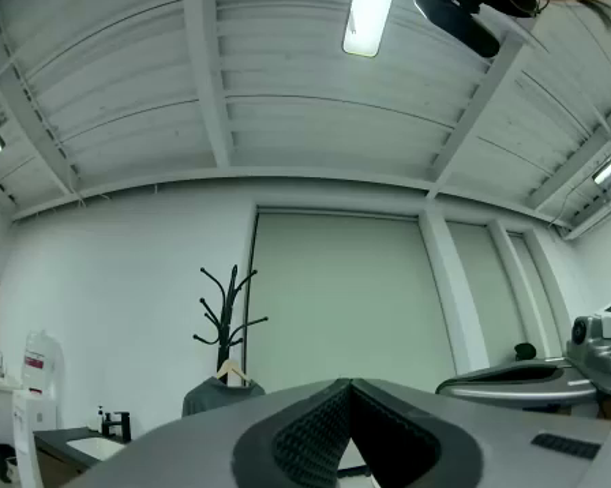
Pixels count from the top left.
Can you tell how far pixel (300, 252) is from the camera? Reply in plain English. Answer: Along the camera's viewing axis, pixel (300, 252) is 70.5 in out.
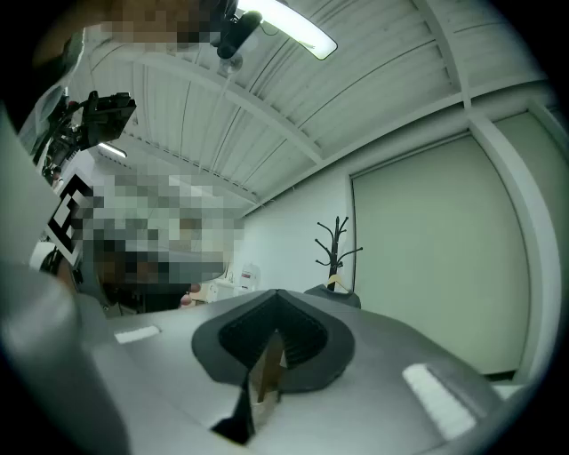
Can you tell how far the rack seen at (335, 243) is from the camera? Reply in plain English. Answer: Along the camera's viewing axis, the rack seen at (335, 243) is 42.2 in out.
